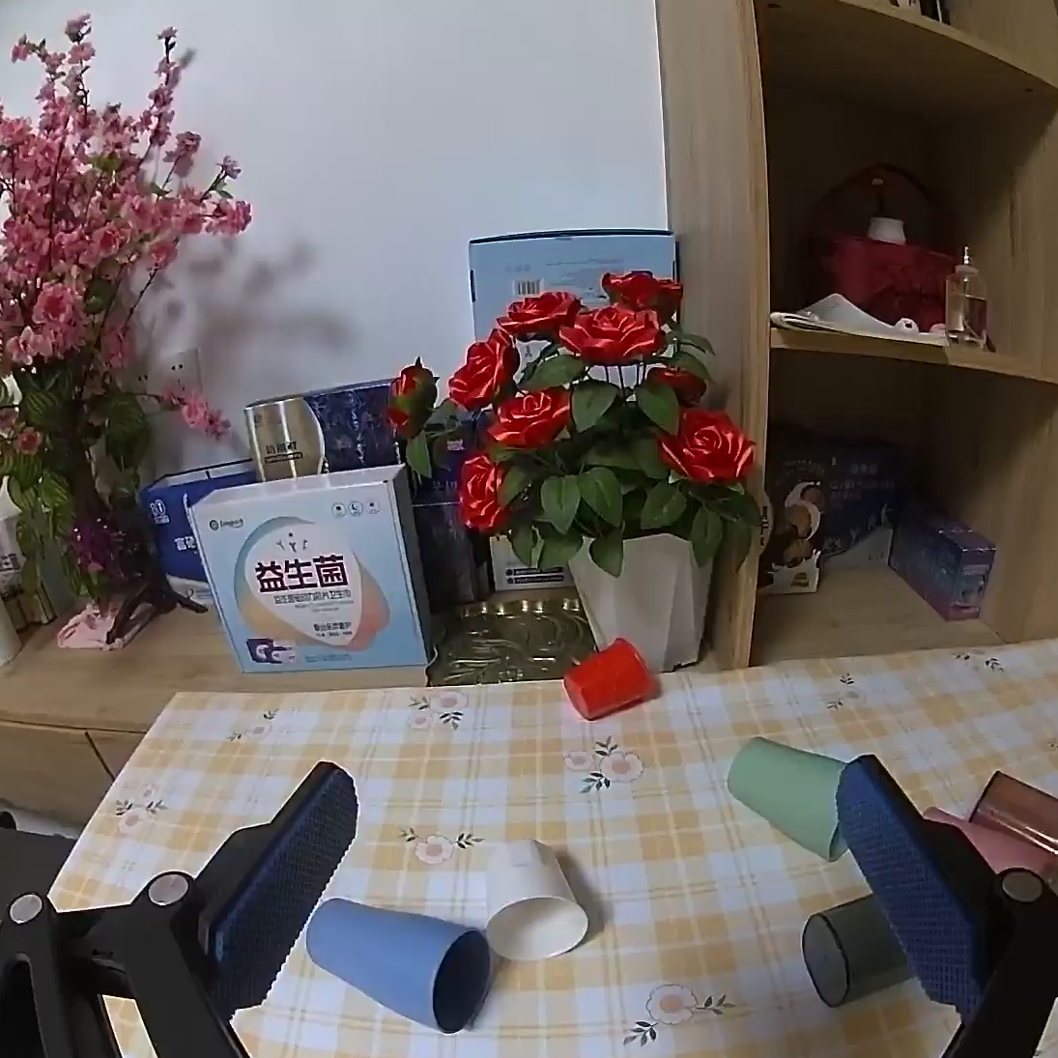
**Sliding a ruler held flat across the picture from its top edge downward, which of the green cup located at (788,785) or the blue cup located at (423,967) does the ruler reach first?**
the green cup

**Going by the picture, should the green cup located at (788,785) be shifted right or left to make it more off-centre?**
right

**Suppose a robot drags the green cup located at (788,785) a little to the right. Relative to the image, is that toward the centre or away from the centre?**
away from the centre

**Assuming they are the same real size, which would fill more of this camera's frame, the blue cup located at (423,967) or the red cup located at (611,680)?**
the blue cup

